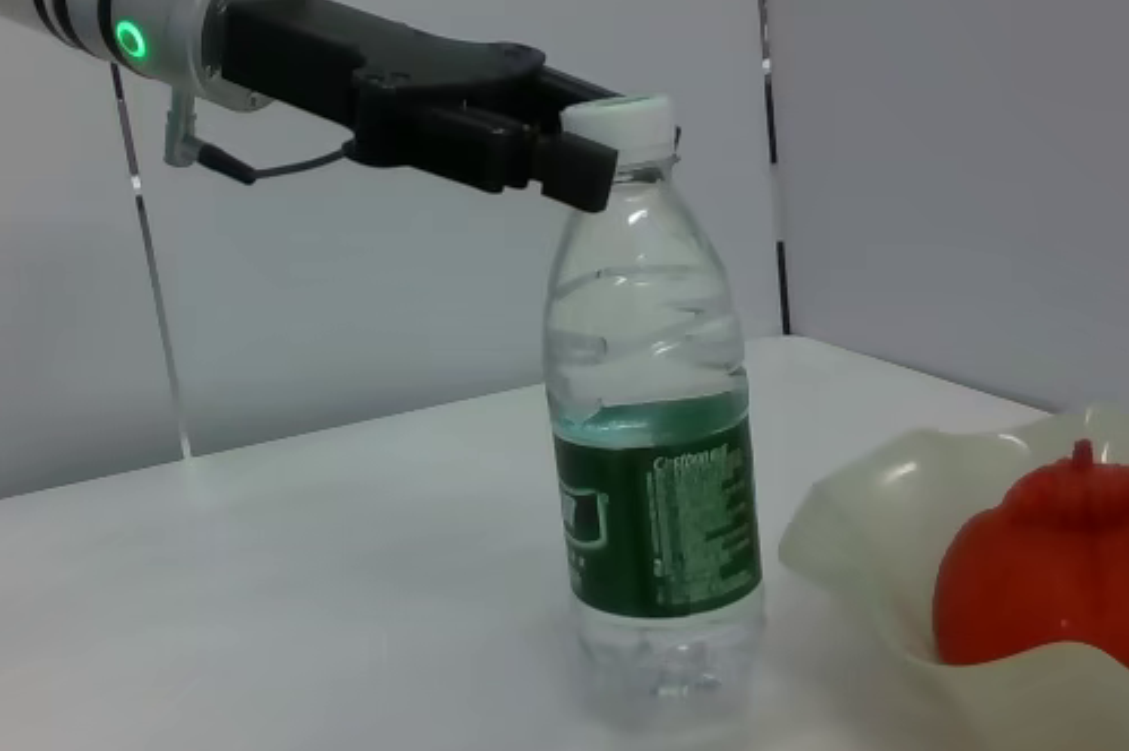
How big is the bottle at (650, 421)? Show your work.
Physical span: about 20.2 cm
Edges: (618, 98), (681, 728)
Apparent span = sqrt((681 - 618)^2 + (728 - 98)^2) = 633 px
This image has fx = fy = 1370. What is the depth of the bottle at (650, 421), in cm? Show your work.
Distance = focal length * physical span / apparent span = 1370 * 20.2 / 633 = 43.7 cm
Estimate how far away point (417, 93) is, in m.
0.401
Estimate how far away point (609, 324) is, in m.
0.423
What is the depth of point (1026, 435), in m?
0.517
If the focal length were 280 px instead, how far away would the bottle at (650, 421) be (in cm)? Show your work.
Distance = focal length * physical span / apparent span = 280 * 20.2 / 633 = 8.9 cm
